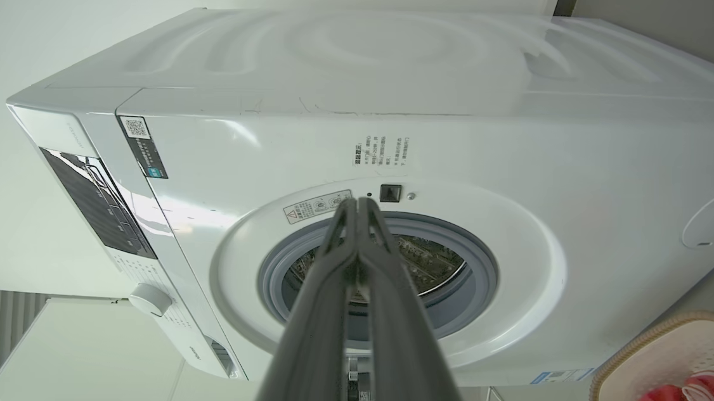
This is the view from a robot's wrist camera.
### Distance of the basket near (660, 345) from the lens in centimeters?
38.9

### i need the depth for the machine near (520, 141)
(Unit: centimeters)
27.4

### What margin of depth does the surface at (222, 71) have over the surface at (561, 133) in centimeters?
5.9

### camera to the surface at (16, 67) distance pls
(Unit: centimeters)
79.1

